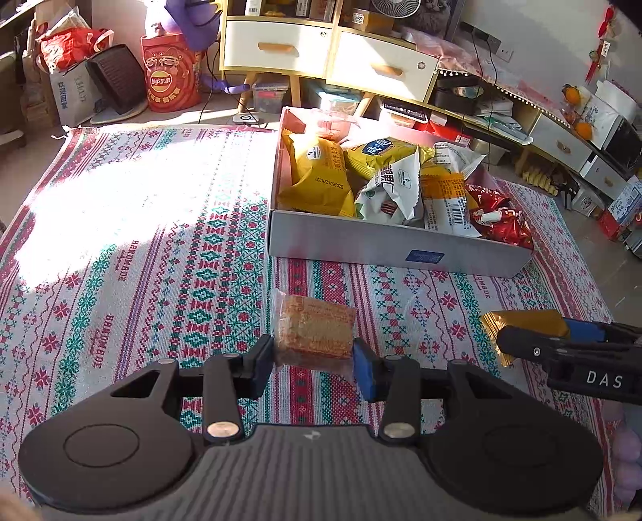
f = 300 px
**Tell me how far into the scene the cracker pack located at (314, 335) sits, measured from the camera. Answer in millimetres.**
143mm

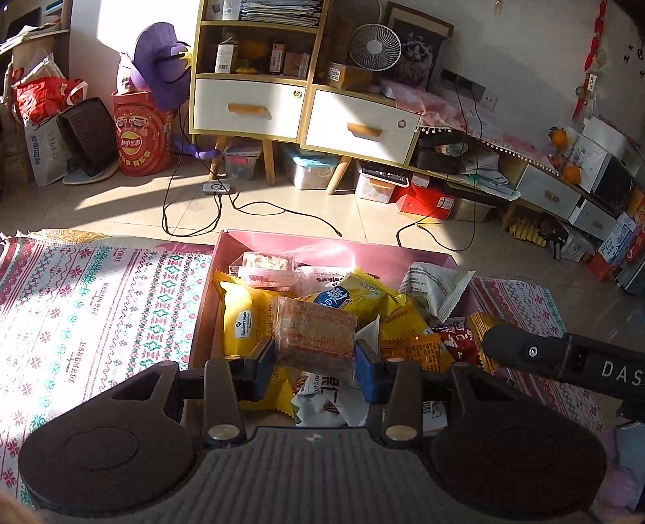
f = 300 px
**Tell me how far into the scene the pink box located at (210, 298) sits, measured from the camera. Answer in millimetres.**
220mm

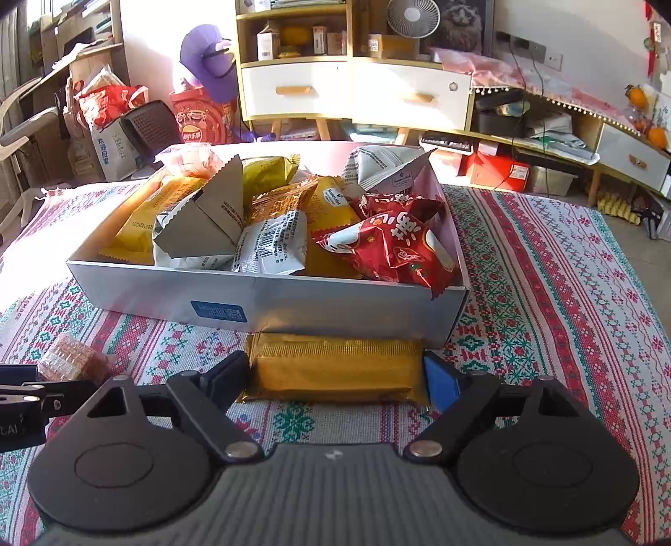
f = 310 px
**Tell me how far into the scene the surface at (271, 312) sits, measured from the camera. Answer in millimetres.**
154mm

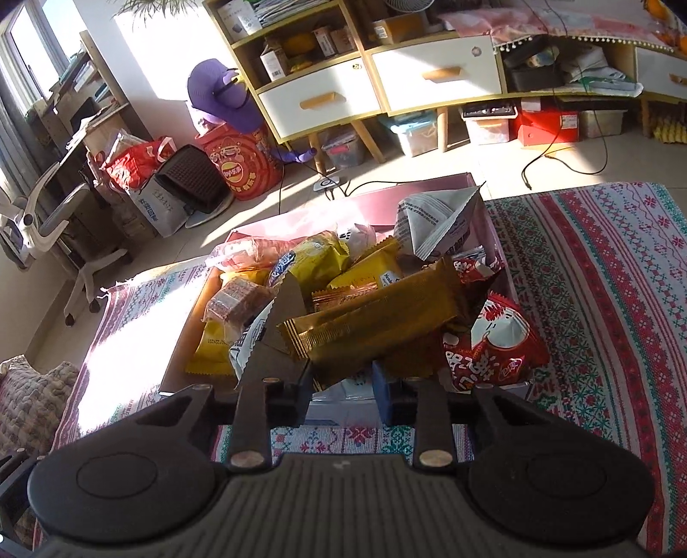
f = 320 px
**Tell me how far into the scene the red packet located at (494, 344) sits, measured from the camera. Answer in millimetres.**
134mm

